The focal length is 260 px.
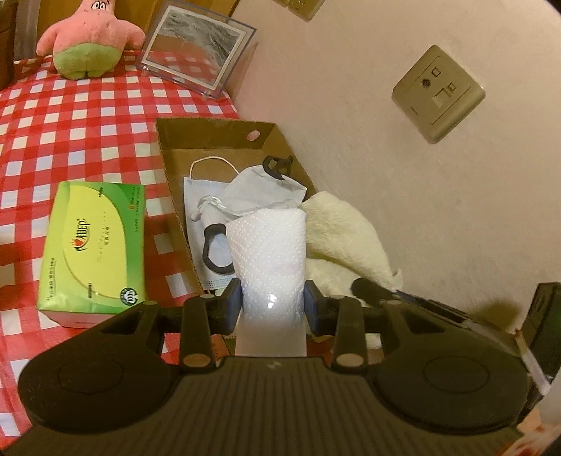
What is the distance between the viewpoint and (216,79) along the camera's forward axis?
0.479 m

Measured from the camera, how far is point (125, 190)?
22.5 cm

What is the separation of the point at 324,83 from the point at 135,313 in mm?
384

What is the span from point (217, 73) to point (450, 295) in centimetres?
55.4

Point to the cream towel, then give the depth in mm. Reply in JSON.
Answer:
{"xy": [344, 232], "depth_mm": 230}

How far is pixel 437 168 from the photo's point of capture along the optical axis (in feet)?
0.797

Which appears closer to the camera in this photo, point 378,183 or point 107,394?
point 107,394

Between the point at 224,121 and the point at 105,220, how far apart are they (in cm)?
25.4

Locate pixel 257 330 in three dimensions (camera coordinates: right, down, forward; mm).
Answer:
(-9, 57, 132)

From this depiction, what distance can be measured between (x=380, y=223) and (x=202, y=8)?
52.5 cm

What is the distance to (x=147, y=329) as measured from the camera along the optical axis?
0.070 meters

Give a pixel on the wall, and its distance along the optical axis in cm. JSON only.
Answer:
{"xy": [386, 175], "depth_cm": 29.9}

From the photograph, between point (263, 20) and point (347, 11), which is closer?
point (347, 11)

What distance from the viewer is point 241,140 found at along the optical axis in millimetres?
440

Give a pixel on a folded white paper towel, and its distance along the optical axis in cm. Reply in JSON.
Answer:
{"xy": [268, 246], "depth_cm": 14.8}

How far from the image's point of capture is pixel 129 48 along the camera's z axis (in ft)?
1.364

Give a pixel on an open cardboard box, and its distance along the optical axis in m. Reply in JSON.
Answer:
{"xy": [214, 135], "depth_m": 0.401}

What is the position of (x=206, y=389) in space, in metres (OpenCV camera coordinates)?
(-0.015, 0.037, 0.048)

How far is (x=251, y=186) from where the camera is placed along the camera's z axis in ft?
1.314

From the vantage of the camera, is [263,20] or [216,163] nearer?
[216,163]

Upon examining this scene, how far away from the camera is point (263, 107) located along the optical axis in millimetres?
476

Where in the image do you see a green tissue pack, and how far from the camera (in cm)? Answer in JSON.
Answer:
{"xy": [96, 249], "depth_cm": 18.2}
